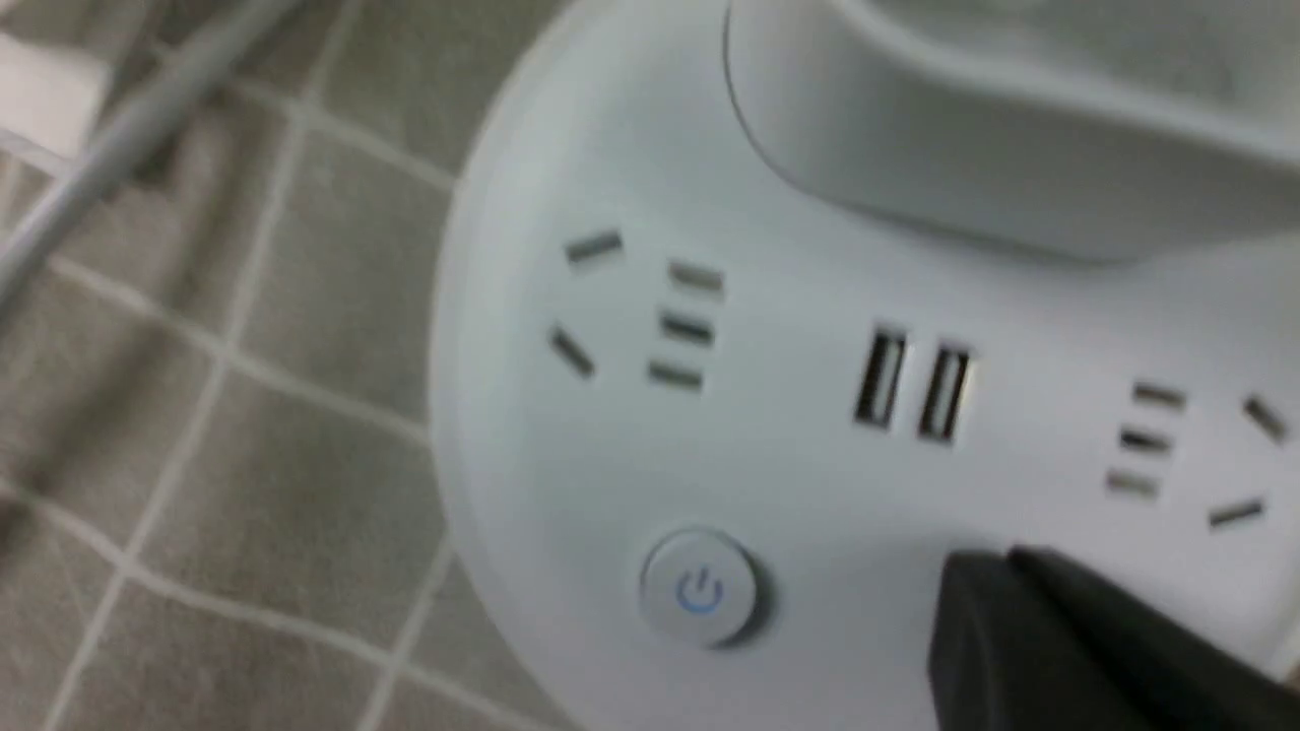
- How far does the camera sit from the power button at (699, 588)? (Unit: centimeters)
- 12.7 cm
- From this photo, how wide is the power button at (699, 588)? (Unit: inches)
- 0.6 in
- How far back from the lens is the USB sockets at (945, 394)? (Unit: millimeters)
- 127 mm
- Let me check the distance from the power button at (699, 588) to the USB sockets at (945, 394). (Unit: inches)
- 1.7 in
